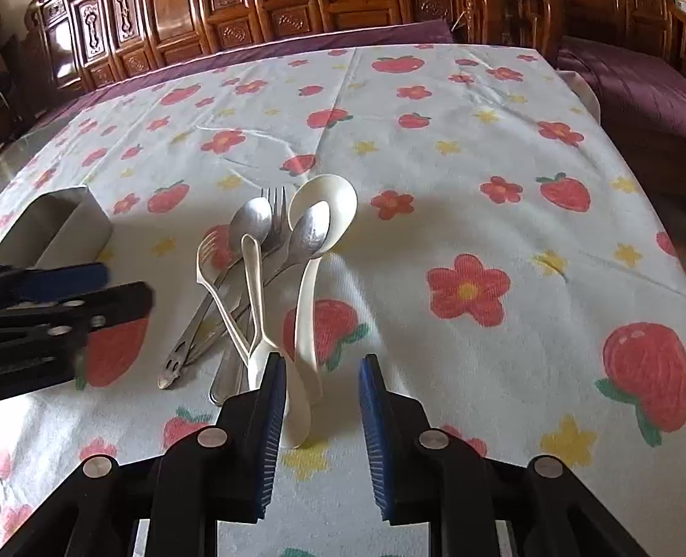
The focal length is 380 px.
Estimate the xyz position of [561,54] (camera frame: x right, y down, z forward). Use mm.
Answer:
(537, -535, 690)

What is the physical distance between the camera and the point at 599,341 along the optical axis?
0.196 metres

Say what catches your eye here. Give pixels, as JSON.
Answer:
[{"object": "metal container", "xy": [58, 227]}]

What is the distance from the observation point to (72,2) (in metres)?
1.046

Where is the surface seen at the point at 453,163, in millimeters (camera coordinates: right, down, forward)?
(101, -104, 325)

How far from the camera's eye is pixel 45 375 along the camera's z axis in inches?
3.94

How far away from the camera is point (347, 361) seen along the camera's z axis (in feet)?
0.717

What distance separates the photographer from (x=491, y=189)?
0.968 ft

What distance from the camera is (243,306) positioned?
0.826 feet

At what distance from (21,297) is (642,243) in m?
0.426

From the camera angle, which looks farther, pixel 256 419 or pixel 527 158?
pixel 527 158

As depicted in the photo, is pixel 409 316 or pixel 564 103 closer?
pixel 409 316

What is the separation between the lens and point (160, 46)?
46.50 inches

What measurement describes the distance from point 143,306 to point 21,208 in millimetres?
525

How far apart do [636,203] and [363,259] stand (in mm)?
258

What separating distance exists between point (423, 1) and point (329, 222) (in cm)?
112.6

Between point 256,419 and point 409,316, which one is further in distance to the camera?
point 409,316

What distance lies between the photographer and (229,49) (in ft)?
3.818
